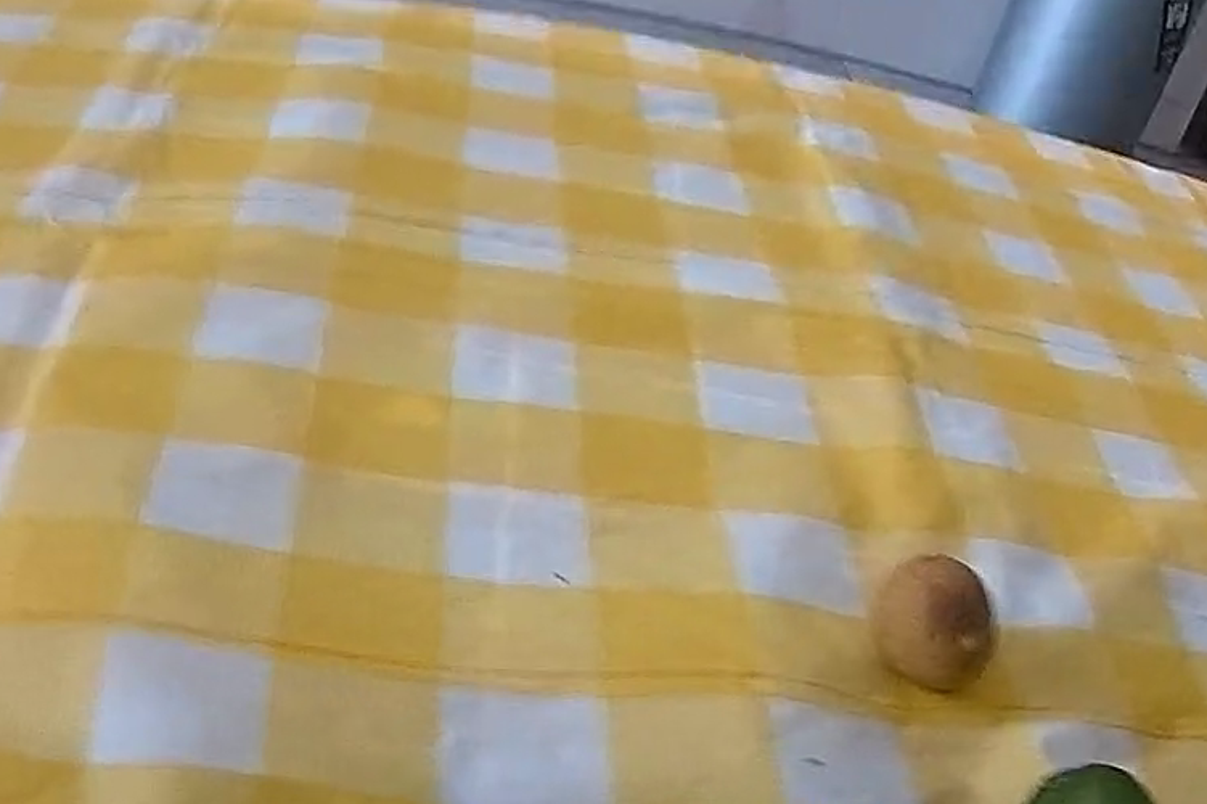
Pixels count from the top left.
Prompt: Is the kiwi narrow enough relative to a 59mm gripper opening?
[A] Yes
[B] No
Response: [A] Yes

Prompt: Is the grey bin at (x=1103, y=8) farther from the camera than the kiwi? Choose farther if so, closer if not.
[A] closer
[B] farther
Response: [B] farther

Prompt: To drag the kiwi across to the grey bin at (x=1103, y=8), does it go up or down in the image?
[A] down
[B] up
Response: [B] up

